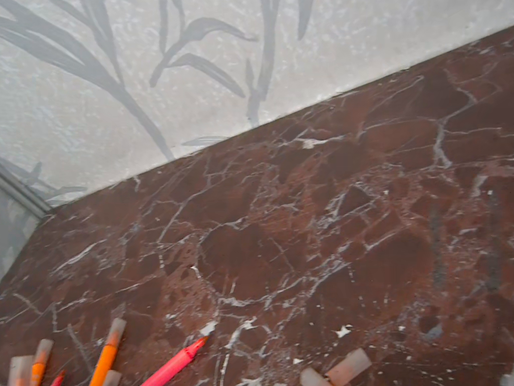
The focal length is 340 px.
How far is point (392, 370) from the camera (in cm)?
27.7
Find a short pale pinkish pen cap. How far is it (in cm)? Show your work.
Position in the image: (356, 360)
Edge pixels: (330, 382), (366, 354)
Span in pixels = √((366 - 330)² + (382 - 354)²) = 46 px
Physical span ≈ 3.7 cm
Distance = focal length · physical span / span in pixels = 340 · 3.7 / 46 = 27.3 cm
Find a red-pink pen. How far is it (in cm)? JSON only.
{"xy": [156, 381], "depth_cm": 35.8}
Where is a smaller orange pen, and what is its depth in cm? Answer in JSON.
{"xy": [46, 344], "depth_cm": 48.3}
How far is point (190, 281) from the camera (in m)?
0.446
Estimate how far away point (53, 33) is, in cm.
56.7
